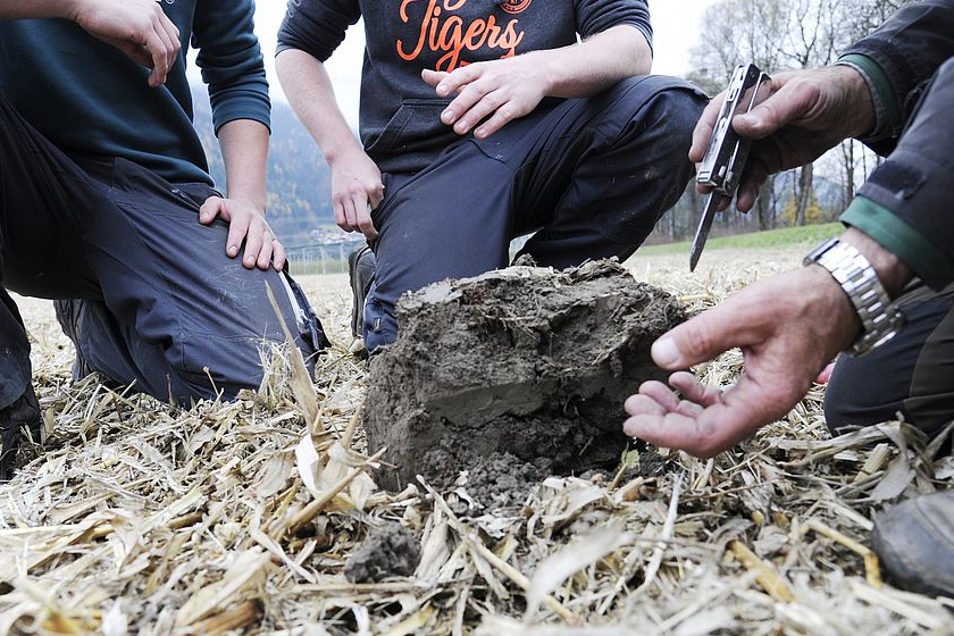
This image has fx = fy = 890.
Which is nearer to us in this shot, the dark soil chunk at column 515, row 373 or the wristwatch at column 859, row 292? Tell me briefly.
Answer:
The nearer one is the wristwatch.
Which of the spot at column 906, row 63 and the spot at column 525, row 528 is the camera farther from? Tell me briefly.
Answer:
The spot at column 906, row 63 is further away.
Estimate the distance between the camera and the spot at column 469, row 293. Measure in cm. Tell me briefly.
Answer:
About 70.9cm.
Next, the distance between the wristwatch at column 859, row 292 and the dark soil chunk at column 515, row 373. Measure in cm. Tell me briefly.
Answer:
Roughly 25.0cm in a straight line.
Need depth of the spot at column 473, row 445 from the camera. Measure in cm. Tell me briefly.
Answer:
Estimated at 70.2cm.
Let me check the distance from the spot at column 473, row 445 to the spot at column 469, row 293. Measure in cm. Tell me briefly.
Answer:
Close to 12.0cm.
